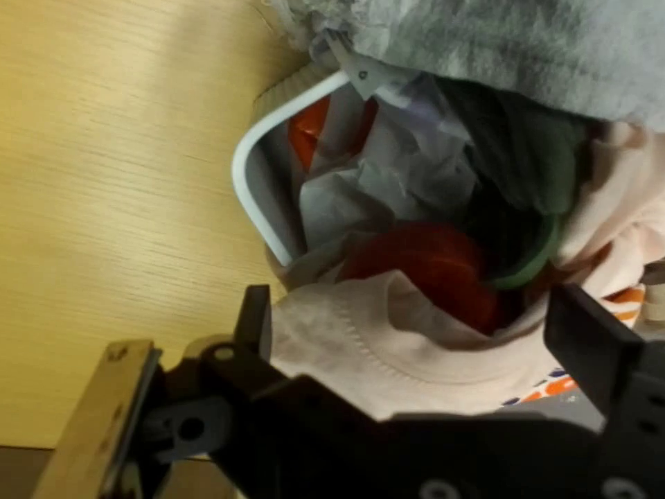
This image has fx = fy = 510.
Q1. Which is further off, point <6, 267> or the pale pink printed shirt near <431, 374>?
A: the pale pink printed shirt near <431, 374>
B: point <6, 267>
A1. B: point <6, 267>

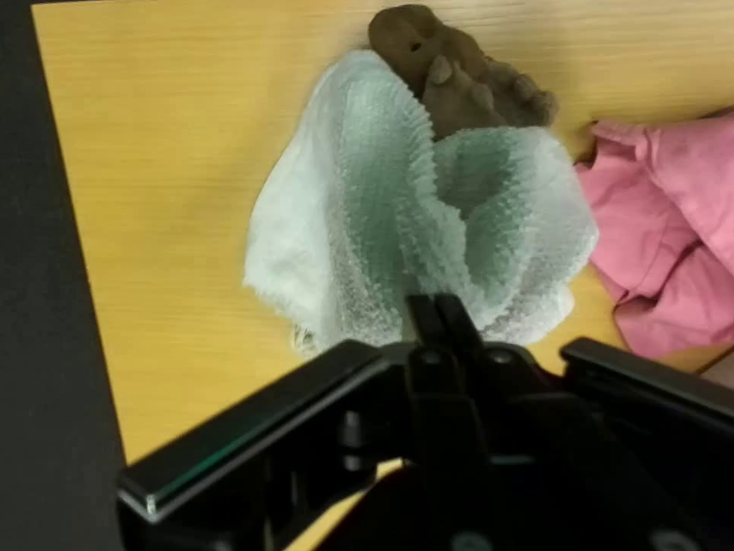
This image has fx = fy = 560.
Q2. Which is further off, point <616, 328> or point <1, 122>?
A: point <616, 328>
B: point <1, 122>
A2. B: point <1, 122>

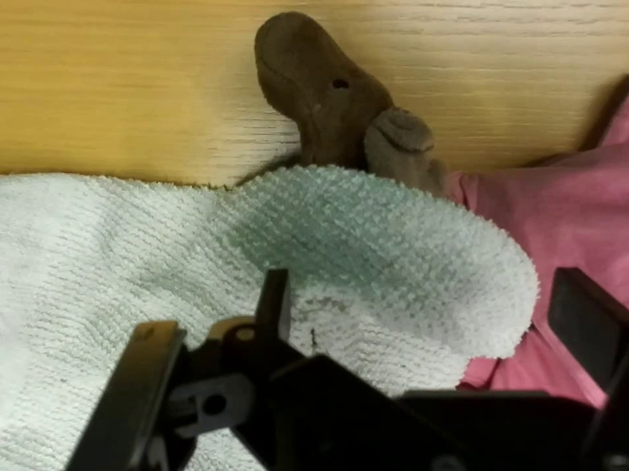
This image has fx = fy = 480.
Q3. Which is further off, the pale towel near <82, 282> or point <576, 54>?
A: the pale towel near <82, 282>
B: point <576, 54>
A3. A: the pale towel near <82, 282>

